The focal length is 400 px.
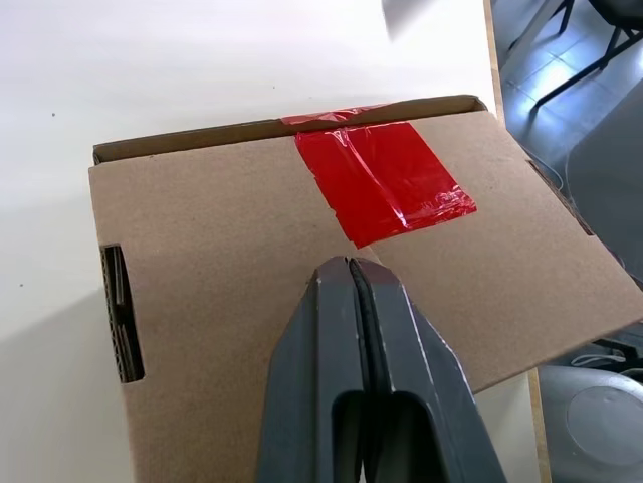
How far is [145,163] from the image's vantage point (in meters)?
0.118

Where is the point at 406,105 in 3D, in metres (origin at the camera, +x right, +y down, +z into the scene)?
(0.035, -0.056, 0.161)

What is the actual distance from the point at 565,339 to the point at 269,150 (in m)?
0.103

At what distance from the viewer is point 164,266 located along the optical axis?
102mm

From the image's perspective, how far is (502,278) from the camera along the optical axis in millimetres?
116

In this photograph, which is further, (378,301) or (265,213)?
(265,213)

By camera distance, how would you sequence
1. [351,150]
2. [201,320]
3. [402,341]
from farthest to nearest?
[351,150] → [201,320] → [402,341]

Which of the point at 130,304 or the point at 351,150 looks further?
the point at 351,150

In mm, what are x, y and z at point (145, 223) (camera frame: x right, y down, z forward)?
(-48, -5, 108)

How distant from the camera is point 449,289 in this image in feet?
0.368

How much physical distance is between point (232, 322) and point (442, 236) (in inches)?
2.66

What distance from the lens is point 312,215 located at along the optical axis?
117 mm

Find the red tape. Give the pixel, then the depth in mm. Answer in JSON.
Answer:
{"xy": [382, 180], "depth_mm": 130}

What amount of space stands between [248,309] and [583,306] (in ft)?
0.315

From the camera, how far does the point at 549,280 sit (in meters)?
0.118

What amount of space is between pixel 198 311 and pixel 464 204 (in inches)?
3.52

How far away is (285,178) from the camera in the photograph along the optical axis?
0.403 ft

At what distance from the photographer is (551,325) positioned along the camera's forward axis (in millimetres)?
109
